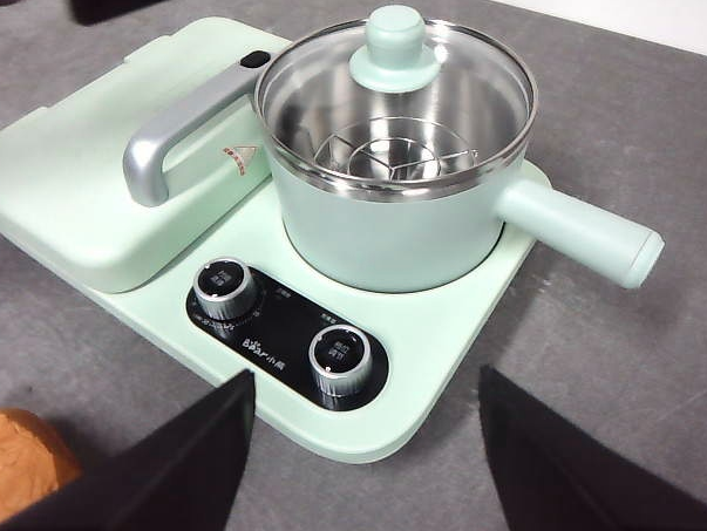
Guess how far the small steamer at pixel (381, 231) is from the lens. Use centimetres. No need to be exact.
The depth is 28 cm.

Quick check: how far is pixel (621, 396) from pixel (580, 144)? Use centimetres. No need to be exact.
Somewhere around 25 cm.

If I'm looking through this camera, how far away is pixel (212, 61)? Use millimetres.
Approximately 431 mm.

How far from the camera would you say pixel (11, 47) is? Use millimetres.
633 mm from the camera.

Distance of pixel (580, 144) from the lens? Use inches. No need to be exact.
I'd estimate 19 in.

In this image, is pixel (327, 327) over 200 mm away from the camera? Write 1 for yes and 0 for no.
1

